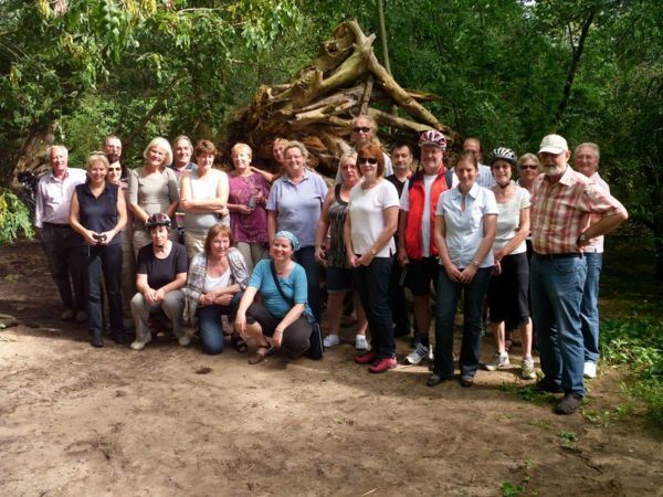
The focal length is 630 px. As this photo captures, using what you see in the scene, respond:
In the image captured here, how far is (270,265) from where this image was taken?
5.59 m

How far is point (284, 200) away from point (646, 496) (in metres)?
3.72

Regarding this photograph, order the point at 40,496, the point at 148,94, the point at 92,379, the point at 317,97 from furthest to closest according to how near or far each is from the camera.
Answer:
the point at 148,94 > the point at 317,97 > the point at 92,379 > the point at 40,496

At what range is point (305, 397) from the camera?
15.9 ft

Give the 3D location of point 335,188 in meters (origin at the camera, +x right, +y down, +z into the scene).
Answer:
(0.03, -0.54, 5.71)

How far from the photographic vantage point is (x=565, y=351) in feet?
14.8

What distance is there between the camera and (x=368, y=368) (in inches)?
213

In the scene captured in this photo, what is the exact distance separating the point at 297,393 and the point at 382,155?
2.02 meters

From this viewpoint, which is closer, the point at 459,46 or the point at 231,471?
the point at 231,471

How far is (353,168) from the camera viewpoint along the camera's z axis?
559 cm

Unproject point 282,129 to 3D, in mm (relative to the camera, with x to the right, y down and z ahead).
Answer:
(-611, -1475, 7852)

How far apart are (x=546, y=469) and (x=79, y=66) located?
621cm

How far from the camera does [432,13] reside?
33.7 ft

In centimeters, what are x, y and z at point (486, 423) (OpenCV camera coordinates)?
(106, 119, 431)

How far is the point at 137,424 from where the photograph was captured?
430 centimetres

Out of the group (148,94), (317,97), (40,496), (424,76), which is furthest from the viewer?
(148,94)

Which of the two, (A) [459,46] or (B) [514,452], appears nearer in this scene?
(B) [514,452]

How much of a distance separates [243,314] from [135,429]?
148 cm

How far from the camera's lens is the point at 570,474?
3602 millimetres

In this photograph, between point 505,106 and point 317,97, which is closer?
point 317,97

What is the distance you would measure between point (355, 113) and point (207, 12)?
2181mm

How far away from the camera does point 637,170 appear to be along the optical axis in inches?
344

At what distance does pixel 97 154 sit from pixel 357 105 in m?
3.51
